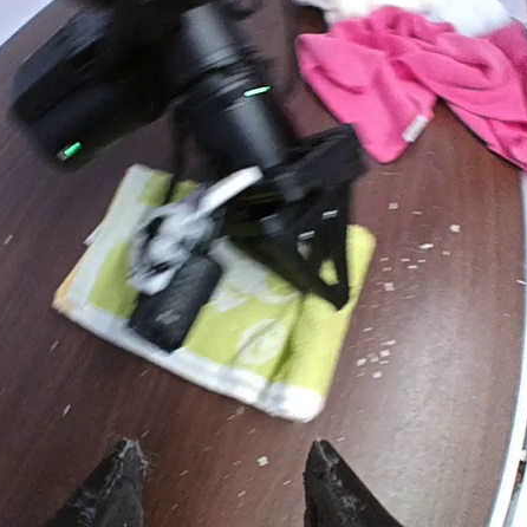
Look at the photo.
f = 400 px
Prompt: Distance and direction, both horizontal and vertical, from the gripper's aim to the hot-pink towel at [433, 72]?
1. 8.1 inches right, then 4.6 inches down 2. 8.1 inches right, then 4.6 inches up 3. 8.1 inches left, then 4.6 inches up 4. 8.1 inches left, then 4.6 inches down
Response: 2

Prompt: What depth would a depth sensor at the camera report for the hot-pink towel?
1. 8.3 inches 2. 5.5 inches 3. 12.6 inches 4. 3.6 inches
Response: 3

